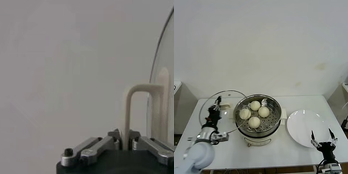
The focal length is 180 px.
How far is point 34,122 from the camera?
2.028 ft

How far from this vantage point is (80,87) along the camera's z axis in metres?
0.571

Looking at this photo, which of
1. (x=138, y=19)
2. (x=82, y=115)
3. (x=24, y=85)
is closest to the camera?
(x=138, y=19)

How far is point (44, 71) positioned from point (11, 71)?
117mm

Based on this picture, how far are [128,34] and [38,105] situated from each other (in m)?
0.362

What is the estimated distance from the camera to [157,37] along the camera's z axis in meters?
0.509

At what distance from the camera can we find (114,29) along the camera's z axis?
1.762ft

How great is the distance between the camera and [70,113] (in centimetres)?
58.2

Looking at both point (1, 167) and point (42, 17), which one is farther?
point (1, 167)

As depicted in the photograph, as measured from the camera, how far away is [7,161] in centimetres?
65.3

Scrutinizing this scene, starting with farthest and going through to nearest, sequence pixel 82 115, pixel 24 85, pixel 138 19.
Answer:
pixel 24 85 > pixel 82 115 > pixel 138 19

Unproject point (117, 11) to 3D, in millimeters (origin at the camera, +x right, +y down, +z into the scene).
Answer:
(91, -224, 532)

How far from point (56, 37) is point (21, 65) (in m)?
0.148

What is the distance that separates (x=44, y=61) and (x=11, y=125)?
0.803ft

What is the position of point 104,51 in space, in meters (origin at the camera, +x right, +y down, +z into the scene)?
(0.055, -0.108, 0.548)

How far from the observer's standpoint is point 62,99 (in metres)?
0.588

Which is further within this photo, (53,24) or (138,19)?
(53,24)

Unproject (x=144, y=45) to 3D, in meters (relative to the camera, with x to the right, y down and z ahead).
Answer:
(0.170, -0.123, 0.519)

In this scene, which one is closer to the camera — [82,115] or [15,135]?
[82,115]

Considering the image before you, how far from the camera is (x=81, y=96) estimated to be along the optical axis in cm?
57.2

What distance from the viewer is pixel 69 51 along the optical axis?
1.889 feet

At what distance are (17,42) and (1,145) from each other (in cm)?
34.9

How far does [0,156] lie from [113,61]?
49.8 centimetres
